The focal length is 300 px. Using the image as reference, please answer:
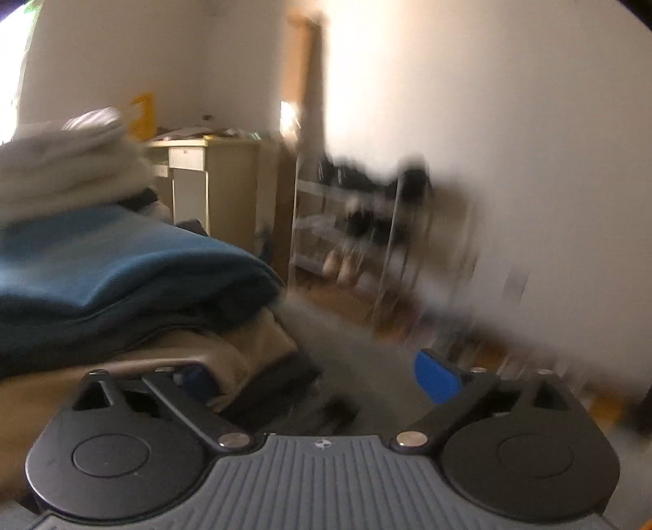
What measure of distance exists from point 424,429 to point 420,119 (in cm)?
104.8

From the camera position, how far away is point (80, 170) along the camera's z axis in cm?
22.3

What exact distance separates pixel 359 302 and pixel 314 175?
1.809 ft

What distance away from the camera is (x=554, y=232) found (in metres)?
0.754

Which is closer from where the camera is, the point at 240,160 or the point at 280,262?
the point at 240,160

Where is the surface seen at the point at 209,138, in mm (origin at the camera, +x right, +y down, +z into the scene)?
(-471, -569, 1078)

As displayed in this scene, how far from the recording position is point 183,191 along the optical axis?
1.246 m

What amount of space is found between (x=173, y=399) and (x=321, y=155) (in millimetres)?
1207

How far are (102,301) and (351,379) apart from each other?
23.8 cm

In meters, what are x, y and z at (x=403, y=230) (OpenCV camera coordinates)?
(0.244, -0.152, 0.928)

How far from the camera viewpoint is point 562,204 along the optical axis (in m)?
0.713

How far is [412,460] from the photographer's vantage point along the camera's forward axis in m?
0.053

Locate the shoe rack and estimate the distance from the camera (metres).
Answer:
(366, 232), 0.945 metres

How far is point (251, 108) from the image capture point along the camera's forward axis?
1325 mm

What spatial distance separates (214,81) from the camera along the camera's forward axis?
1412 mm

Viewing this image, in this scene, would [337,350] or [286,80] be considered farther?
[286,80]

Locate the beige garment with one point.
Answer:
(244, 350)

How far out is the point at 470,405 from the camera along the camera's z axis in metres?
0.071

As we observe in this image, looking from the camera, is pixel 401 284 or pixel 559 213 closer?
pixel 559 213
